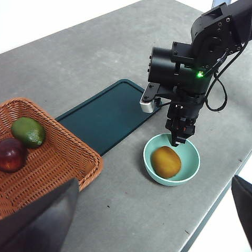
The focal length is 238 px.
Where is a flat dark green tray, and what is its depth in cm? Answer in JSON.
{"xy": [105, 113], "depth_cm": 63.1}
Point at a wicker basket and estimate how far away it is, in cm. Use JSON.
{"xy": [48, 167], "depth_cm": 50.5}
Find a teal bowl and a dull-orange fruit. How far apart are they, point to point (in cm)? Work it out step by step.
Teal bowl: pixel (190, 168), depth ≈ 50.9 cm
Dull-orange fruit: pixel (166, 161), depth ≈ 50.2 cm
Difference across the image ≈ 5.3 cm
Depth difference = 50.9 - 50.2 = 0.7 cm
Distance = sqrt(difference across the image^2 + depth difference^2) = sqrt(5.3^2 + 0.7^2) = 5.3 cm
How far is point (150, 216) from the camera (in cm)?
46.6
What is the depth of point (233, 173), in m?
0.547
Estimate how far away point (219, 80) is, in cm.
69.8
